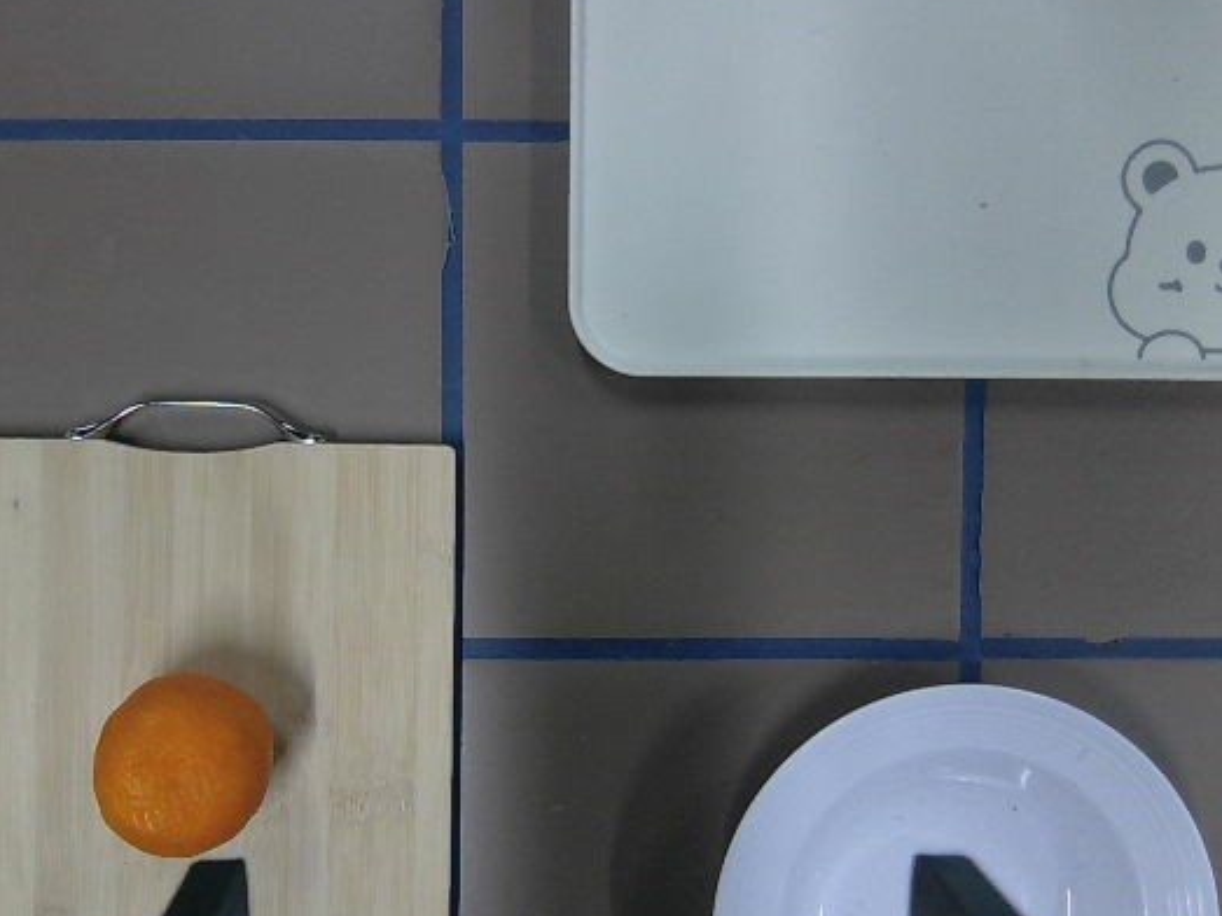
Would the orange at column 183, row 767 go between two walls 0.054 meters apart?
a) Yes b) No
b)
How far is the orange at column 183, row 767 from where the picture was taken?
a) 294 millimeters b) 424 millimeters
b)
